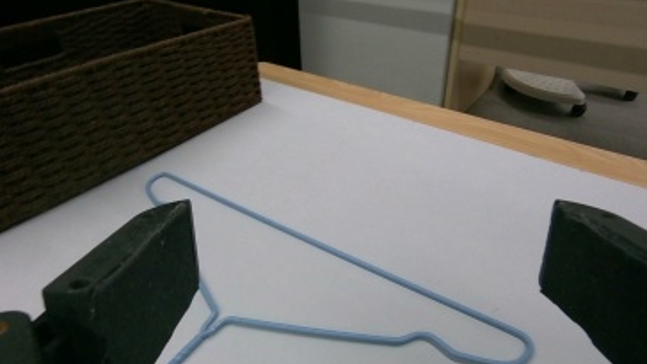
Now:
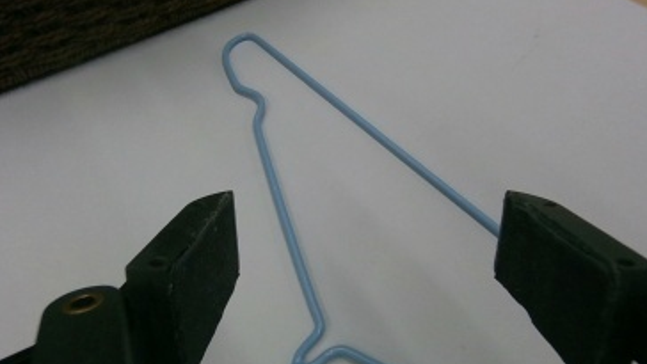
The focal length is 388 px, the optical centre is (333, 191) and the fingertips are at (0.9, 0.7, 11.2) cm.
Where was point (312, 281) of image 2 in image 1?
[209, 290]
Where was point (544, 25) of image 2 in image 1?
[346, 135]
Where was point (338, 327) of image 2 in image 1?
[227, 309]
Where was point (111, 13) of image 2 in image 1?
[70, 174]
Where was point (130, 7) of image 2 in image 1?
[82, 169]
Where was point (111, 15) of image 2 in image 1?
[70, 175]
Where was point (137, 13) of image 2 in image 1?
[87, 172]
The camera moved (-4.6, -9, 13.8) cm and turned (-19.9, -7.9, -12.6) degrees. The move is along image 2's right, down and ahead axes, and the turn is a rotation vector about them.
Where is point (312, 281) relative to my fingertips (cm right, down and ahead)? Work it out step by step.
Same point in image 1: (209, 290)
Lens distortion: small
Corrected for the turn = (209, 290) rotated by (19.9, 7.9, 12.6) degrees = (264, 131)
Disparity in y = 131 − 281 = -150 px
Pixels from centre = 131 − 191 = -60 px
Depth = (focal length × move down − pixels from centre × move ahead) / disparity = (388 × (-9) − (-60) × 13.8) / (-150) = (-3492 − (-828)) / (-150) = -2664 / (-150) = 17.8 cm
Right of the camera = (x − centre x) × depth / focal length = (312 − 333) × 17.8 / 388 = -1.0 cm
Down from the camera = (y − centre y) × depth / focal length = (281 − 191) × 17.8 / 388 = 4.1 cm
Offset = (right, down, depth) − fingertips = (-1.0, 4.1, 17.8) − (0.9, 0.7, 11.2) = (-1.9, 3.4, 6.6) cm
Between the fingers? no
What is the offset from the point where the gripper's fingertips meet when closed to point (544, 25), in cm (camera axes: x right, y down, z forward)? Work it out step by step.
Same point in image 1: (346, 135)
Lens distortion: small
Corrected for the turn = (346, 135) rotated by (19.9, 7.9, 12.6) degrees = (435, -6)
Disparity in x = 435 − 544 = -109 px
Pixels from centre = 435 − 333 = 102 px
Depth = (focal length × move right − pixels from centre × move ahead) / disparity = (388 × (-4.6) − 102 × 13.8) / (-109) = (-1784.8 − 1407.6) / (-109) = -3192.4 / (-109) = 29.3 cm
Right of the camera ≈ 16.1 cm
Down from the camera ≈ -12.7 cm
Offset = (right, down, depth) − fingertips = (16.1, -12.7, 29.3) − (0.9, 0.7, 11.2) = (15.2, -13.4, 18.1) cm
Between the fingers? no
